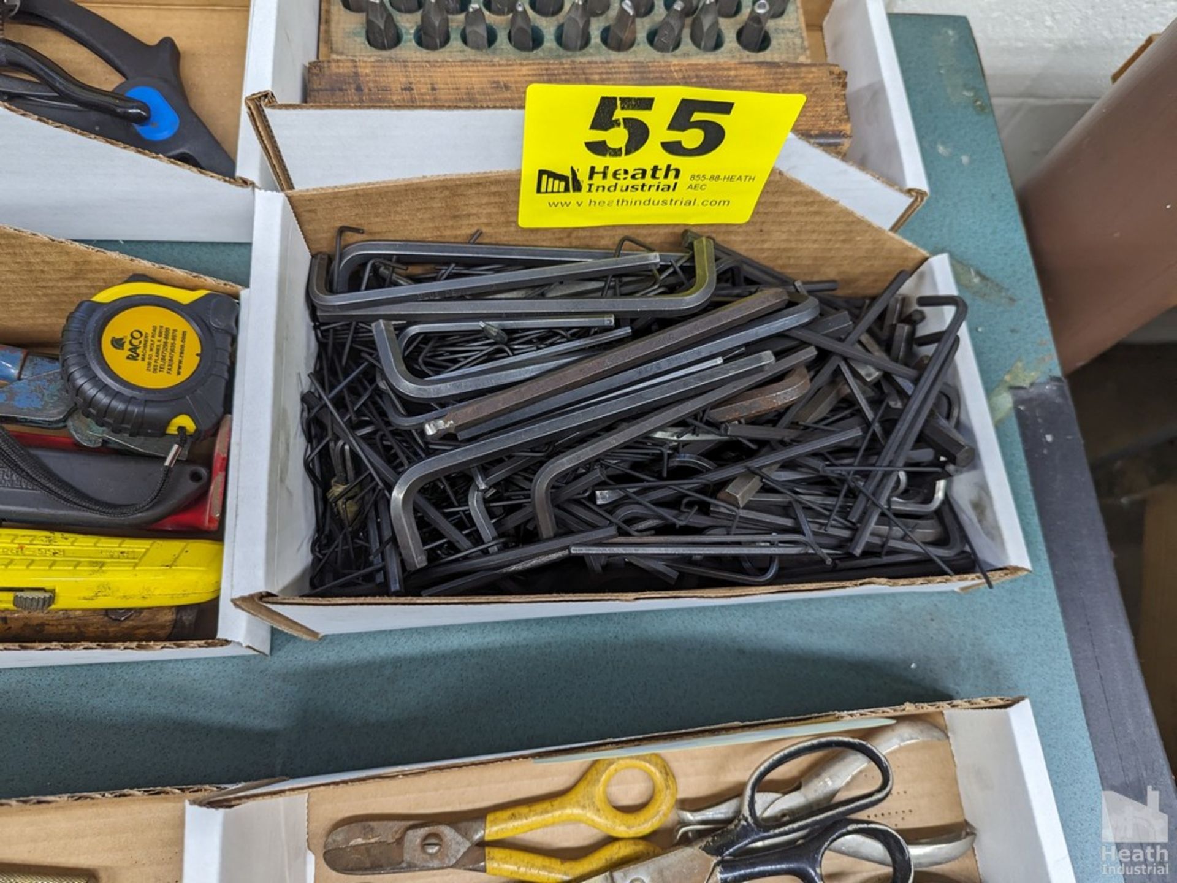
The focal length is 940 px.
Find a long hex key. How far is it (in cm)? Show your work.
Position in the image: (523, 306)
Endpoints: (314, 303), (713, 285)
Size in pixels = √((713 - 314)² + (303 - 285)²) = 399 px
Real size ≈ 17.3 cm
Distance = focal length × real size / size in pixels = 940 × 17.3 / 399 = 40.8 cm
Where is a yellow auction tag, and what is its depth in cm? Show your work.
Position in the image: (648, 154)
Endpoints: (524, 164), (783, 143)
Size in pixels = √((783 - 524)² + (164 - 143)²) = 260 px
Real size ≈ 10.7 cm
Distance = focal length × real size / size in pixels = 940 × 10.7 / 260 = 38.7 cm
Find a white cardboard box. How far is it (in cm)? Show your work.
Position in the image: (291, 489)
Endpoints: (250, 454), (1009, 489)
Size in pixels = √((1009 - 250)² + (489 - 454)²) = 760 px
Real size ≈ 31.1 cm
Distance = focal length × real size / size in pixels = 940 × 31.1 / 760 = 38.5 cm
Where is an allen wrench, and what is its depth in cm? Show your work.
Position in the image: (512, 444)
Endpoints: (392, 511), (770, 355)
Size in pixels = √((770 - 392)² + (511 - 355)²) = 409 px
Real size ≈ 16.5 cm
Distance = focal length × real size / size in pixels = 940 × 16.5 / 409 = 37.9 cm
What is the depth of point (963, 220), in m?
0.52
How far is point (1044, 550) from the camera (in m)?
0.46
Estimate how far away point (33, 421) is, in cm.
39.6
